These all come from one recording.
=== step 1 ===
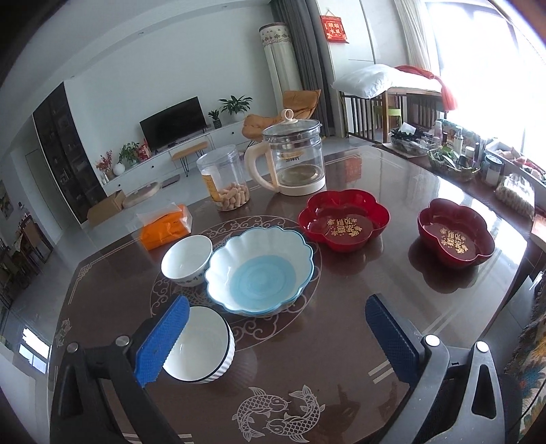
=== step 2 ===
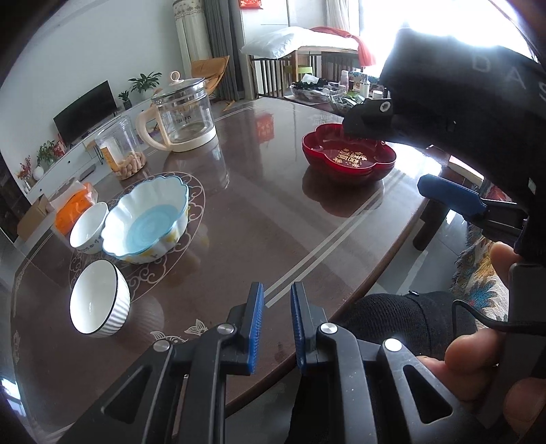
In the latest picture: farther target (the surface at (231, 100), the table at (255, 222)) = the surface at (231, 100)
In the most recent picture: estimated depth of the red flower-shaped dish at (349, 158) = 38.1 centimetres
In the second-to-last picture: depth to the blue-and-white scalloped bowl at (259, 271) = 37.3 centimetres
